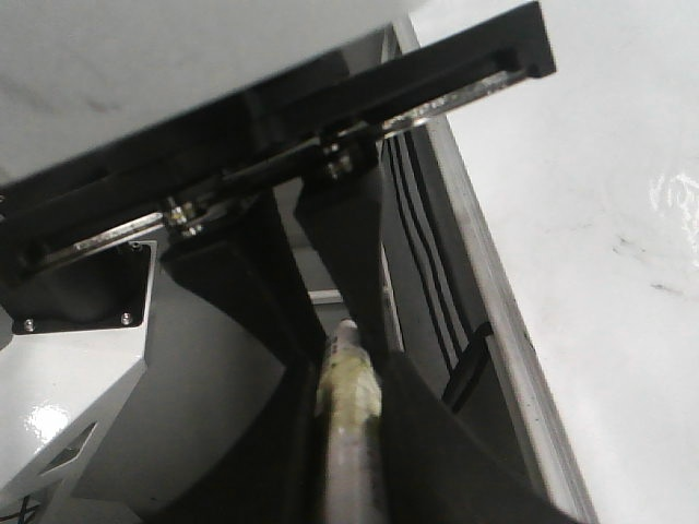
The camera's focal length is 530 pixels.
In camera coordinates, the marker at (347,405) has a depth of 10.0 centimetres.
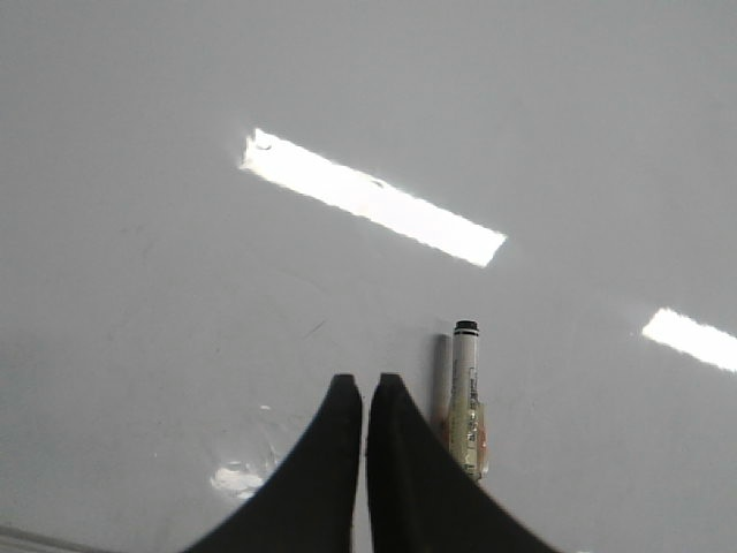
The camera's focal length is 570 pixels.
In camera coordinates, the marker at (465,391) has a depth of 32.8 centimetres.
